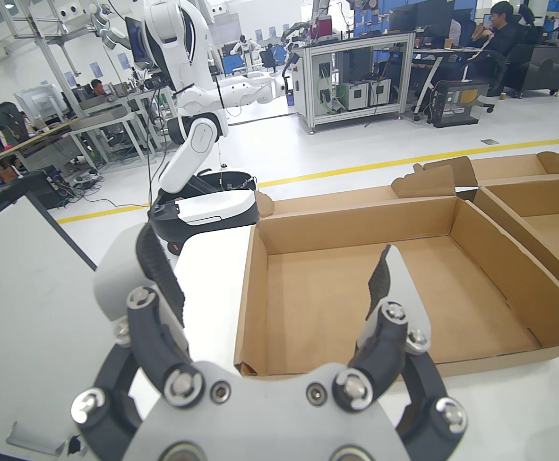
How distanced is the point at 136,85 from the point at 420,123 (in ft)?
13.257

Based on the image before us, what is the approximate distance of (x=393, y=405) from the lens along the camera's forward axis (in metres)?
0.206

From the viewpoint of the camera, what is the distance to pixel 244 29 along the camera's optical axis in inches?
160.36

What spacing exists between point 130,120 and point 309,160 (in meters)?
2.435

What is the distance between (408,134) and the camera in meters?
2.481

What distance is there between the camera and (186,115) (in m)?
1.061

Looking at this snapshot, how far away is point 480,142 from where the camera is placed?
2.148 m

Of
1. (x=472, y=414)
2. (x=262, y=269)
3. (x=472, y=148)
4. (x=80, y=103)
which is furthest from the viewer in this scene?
(x=80, y=103)

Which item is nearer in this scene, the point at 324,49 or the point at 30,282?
the point at 30,282

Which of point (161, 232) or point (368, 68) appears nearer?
point (161, 232)

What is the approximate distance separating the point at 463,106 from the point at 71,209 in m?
4.572

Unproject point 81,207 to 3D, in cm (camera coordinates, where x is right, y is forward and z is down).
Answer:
(-222.2, 235.1, -26.2)

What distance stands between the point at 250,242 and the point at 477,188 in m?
0.363

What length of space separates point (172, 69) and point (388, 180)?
1649 millimetres

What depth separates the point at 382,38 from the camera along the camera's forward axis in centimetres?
242.2

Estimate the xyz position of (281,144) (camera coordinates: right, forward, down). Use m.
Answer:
(0.023, 2.754, -1.039)

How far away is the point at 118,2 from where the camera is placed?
3074 millimetres

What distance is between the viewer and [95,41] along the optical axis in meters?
3.750

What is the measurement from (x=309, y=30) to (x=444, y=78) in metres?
1.693

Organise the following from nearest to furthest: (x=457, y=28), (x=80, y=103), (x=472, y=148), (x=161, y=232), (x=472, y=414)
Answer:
1. (x=472, y=414)
2. (x=161, y=232)
3. (x=472, y=148)
4. (x=457, y=28)
5. (x=80, y=103)

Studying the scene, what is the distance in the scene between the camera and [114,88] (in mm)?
3038

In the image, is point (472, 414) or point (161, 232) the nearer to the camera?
point (472, 414)

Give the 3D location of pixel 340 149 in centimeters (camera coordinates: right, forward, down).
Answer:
(64.1, 241.0, -85.1)
